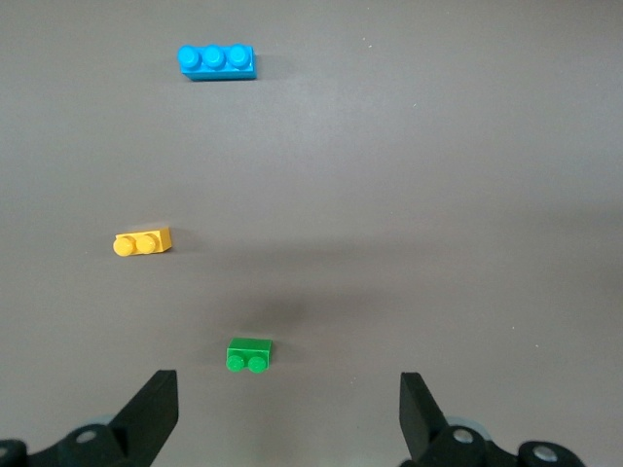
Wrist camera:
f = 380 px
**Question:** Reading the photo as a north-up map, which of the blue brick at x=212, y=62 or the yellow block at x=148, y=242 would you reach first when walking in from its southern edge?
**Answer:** the yellow block

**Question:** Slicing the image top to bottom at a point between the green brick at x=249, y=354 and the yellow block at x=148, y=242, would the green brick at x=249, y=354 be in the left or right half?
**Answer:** right

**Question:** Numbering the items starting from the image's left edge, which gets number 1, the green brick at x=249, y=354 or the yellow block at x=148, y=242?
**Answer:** the yellow block

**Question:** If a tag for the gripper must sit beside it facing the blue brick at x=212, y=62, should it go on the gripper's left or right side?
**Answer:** left

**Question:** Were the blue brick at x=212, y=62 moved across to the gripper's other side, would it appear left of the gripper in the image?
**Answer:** no

